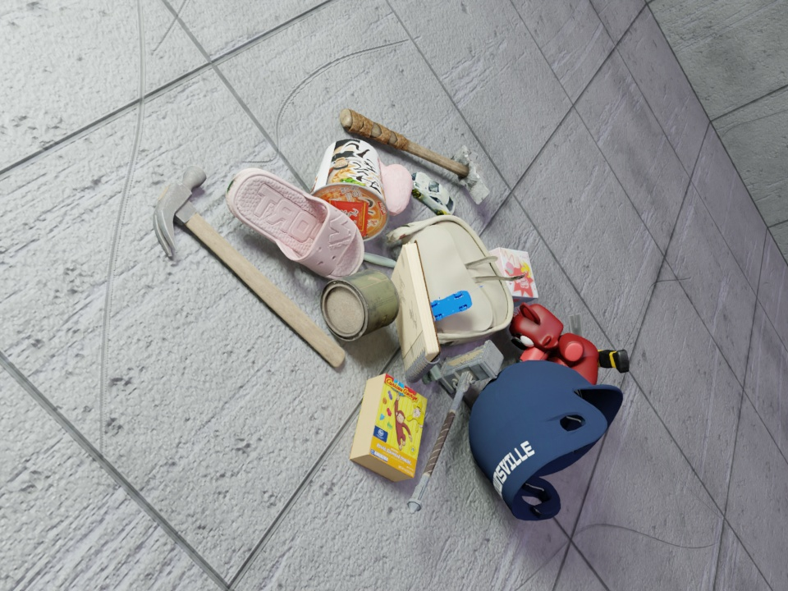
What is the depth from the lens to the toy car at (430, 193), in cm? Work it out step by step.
Edges: (412, 178), (454, 211)
Real size across the line of sight ≈ 9.6 cm
Size in the image = √((454 - 412)² + (211 - 178)²) = 53 px
Focal length ≈ 750 px
Depth = focal length · real size / size in the image = 750 · 9.6 / 53 = 135.8 cm
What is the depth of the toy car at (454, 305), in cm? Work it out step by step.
Edges: (431, 312), (471, 297)
Real size across the line of sight ≈ 6.9 cm
Size in the image = √((471 - 431)² + (312 - 297)²) = 43 px
Depth = focal length · real size / size in the image = 750 · 6.9 / 43 = 120.3 cm
